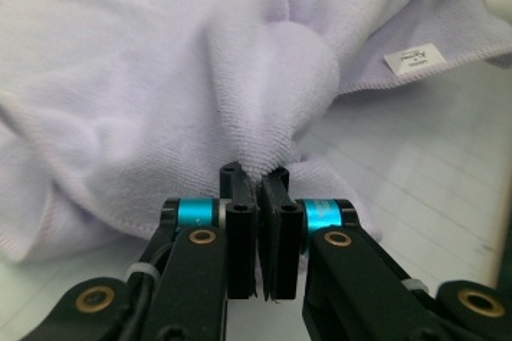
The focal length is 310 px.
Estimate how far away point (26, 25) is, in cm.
21.8
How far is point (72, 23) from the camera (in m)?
0.224
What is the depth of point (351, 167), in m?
0.185
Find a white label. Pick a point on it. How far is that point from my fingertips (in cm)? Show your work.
Where the fingertips would meet: at (248, 193), depth ~ 11.4 cm
White label: at (422, 56), depth ~ 18.6 cm
Ahead = object depth - fingertip depth = 18.6 - 11.4 = 7.2 cm
Right of the fingertips ~ 11.1 cm
Down from the fingertips ~ -7.7 cm
Straight-line distance = sqrt(ahead**2 + right**2 + down**2) = sqrt(7.2**2 + 11.1**2 + (-7.7)**2) = 15.3 cm
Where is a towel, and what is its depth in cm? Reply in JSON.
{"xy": [92, 101], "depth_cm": 18.4}
